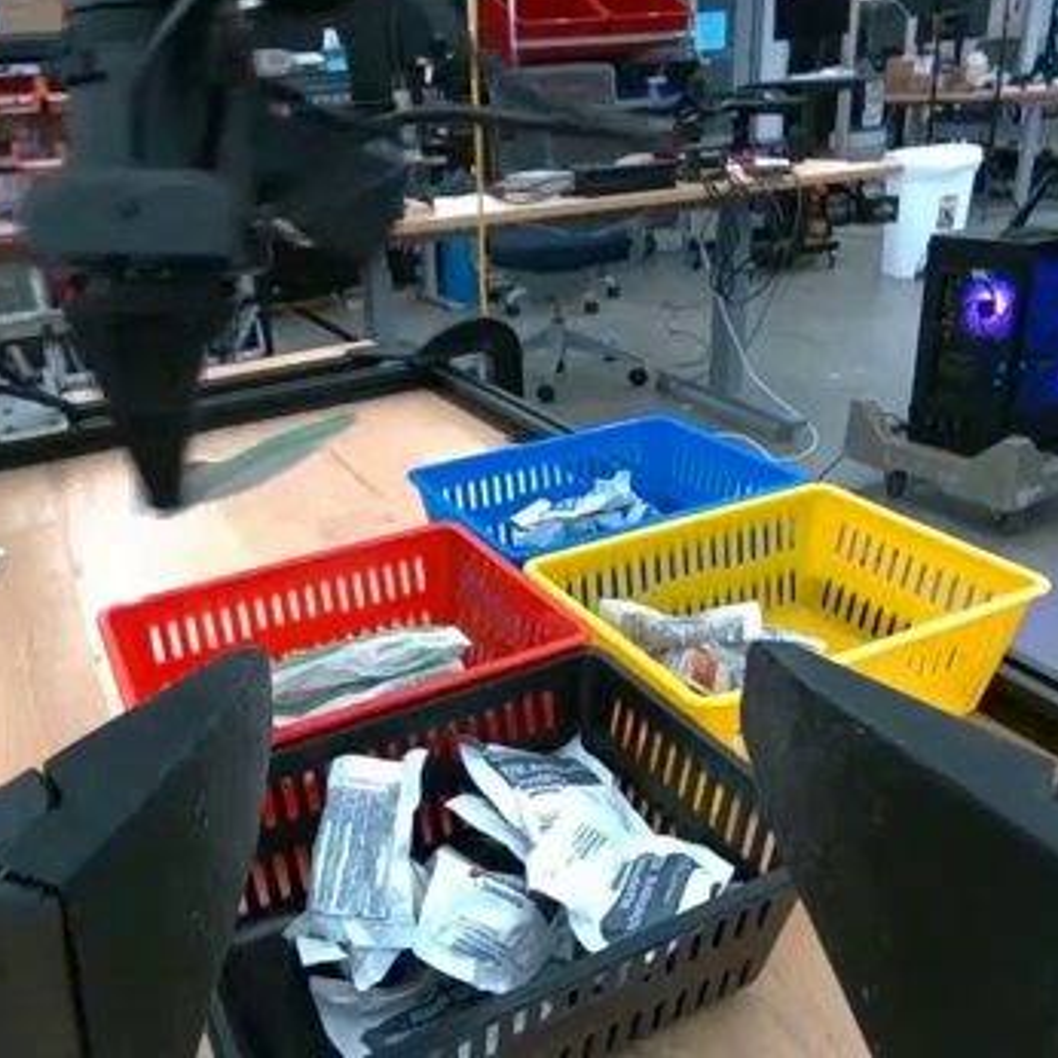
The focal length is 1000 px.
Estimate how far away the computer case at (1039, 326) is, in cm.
230.9
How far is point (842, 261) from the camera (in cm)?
479.7
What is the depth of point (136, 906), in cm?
6.9
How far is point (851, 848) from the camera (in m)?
0.09
